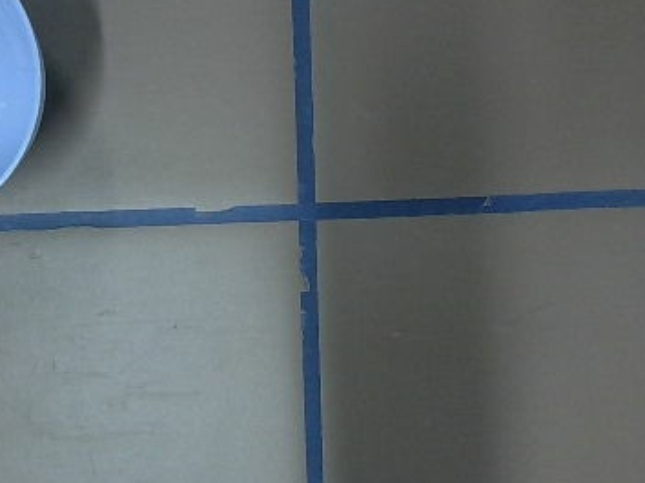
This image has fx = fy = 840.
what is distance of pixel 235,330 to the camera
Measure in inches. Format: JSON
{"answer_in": 19.5}

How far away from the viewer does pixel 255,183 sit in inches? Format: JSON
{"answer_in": 19.1}

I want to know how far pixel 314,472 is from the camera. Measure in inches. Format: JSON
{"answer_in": 20.0}

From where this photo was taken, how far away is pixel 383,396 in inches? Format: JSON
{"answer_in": 19.9}

